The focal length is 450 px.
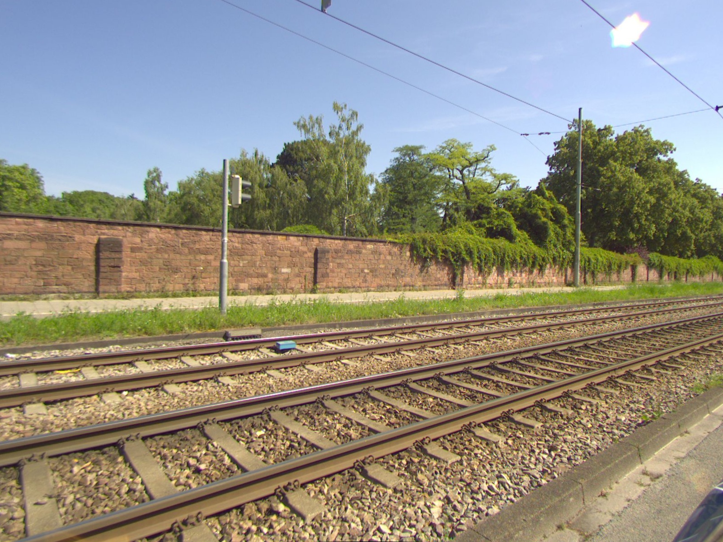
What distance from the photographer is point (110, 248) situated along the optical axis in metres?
12.4

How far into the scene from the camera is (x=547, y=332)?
10580 millimetres

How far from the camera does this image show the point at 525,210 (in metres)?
27.6

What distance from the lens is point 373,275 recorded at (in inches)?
717

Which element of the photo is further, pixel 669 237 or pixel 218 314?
pixel 669 237

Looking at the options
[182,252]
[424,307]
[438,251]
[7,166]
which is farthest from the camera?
[7,166]

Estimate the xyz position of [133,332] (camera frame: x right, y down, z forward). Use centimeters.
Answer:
(-378, 98, 752)

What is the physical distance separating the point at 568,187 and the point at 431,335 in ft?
156

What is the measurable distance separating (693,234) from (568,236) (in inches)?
1520

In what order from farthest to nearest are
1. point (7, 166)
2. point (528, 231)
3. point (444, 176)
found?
1. point (7, 166)
2. point (444, 176)
3. point (528, 231)

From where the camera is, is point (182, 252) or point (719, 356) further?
point (182, 252)

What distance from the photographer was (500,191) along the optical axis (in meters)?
45.3

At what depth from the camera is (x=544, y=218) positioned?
1051 inches

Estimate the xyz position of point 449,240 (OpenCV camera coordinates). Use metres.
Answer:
(4.07, -1.34, 20.70)

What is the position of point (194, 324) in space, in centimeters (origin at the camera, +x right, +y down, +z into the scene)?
(-302, 94, 817)

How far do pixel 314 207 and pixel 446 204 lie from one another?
1914cm

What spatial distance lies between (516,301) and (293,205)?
94.5 ft

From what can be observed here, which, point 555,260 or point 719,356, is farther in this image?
point 555,260

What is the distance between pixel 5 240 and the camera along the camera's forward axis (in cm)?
1098

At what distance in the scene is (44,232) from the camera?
37.5 ft

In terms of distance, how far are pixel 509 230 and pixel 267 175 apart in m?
27.5

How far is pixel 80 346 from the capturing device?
688 cm

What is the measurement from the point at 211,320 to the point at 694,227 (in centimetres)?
6542
